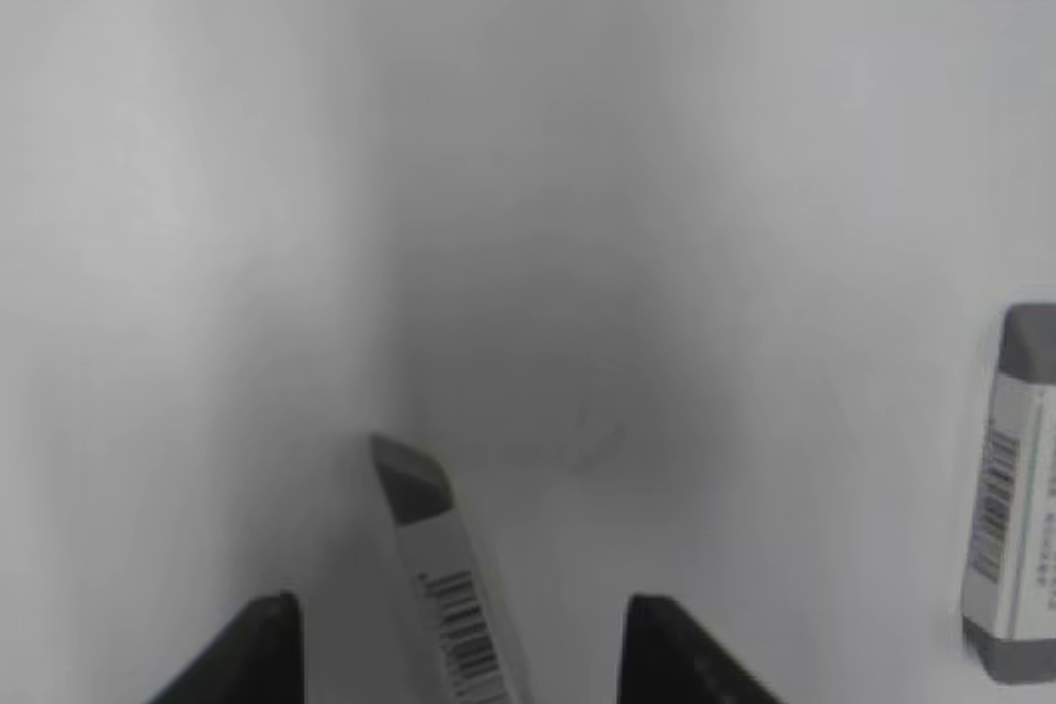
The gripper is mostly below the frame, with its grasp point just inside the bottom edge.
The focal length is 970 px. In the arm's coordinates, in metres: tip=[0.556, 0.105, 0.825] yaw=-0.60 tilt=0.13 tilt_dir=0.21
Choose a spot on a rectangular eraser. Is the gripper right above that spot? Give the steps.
Rectangular eraser: at (1021, 579)
Spot straight below the gripper: (438, 571)
Error right in the picture ≈ 0.100 m
Error up in the picture ≈ -0.007 m
Picture right, in the arm's axes = (cos(yaw), sin(yaw)) = (cos(-0.60), sin(-0.60)) = (0.825, -0.565)
Picture up, in the arm's axes = (-sin(yaw), cos(yaw)) = (0.565, 0.825)
Move = error right × picture right + error up × picture up = 0.100 × (0.825, -0.565) + (-0.007) × (0.565, 0.825) = (0.079, -0.062) m
Target = tip + move = (0.556, 0.105) + (0.079, -0.062) = (0.635, 0.043) m
Distance to move = √(0.079² + (-0.062)²) = 0.100 m
Lined up (within 0.02 m)? 0.100 ≥ 0.02, so no
